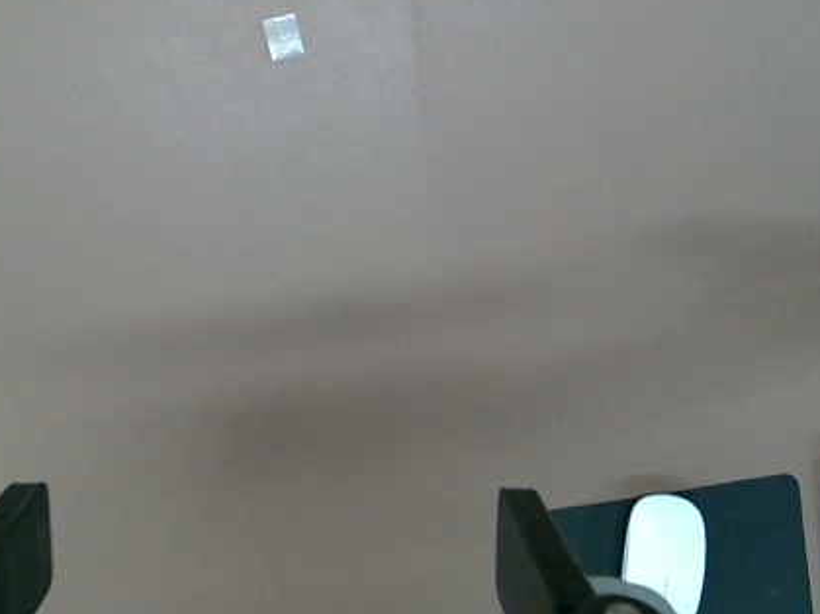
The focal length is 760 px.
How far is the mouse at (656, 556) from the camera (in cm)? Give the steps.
Real size ~ 6.0 cm
Edge pixels: (623, 553), (704, 562)
Size in pixels = sqrt((704 - 623)**2 + (562 - 553)**2) = 81 px
Depth = focal length * real size / size in pixels = 760 * 6.0 / 81 = 56.3 cm
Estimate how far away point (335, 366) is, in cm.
56.7
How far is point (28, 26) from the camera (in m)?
0.543
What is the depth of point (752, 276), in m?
0.562
